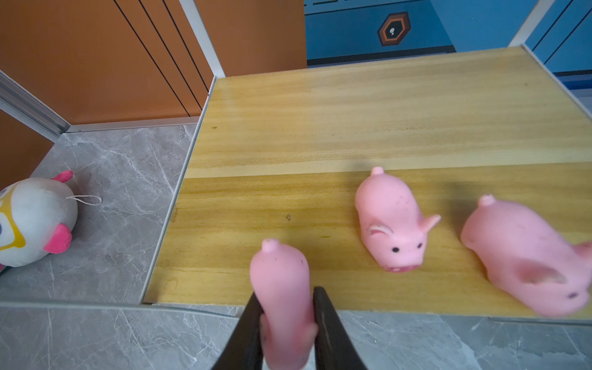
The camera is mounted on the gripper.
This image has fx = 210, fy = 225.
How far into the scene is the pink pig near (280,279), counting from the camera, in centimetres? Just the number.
8.1
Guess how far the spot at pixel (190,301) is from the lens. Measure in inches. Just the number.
4.6
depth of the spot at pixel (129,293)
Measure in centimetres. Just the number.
28.3
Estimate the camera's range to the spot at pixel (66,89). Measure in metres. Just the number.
0.435
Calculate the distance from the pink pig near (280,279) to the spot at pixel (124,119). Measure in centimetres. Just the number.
59.9
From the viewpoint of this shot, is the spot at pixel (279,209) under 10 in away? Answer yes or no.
Yes.
